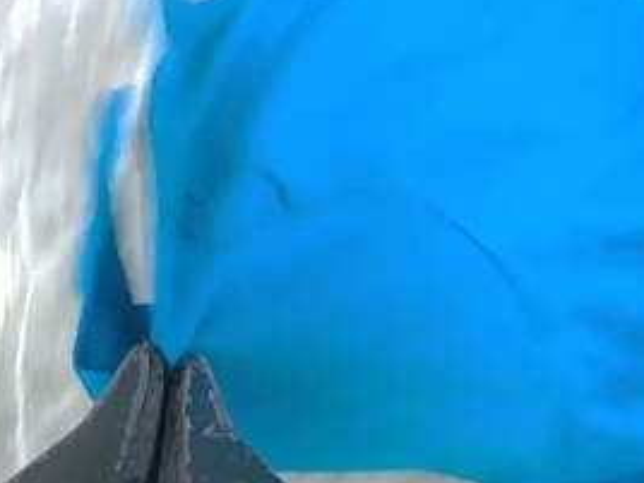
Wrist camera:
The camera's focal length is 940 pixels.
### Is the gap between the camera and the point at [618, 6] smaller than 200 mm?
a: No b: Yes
a

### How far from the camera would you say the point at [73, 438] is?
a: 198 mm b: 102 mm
b

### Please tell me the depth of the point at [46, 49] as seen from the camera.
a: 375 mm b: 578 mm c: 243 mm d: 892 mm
a

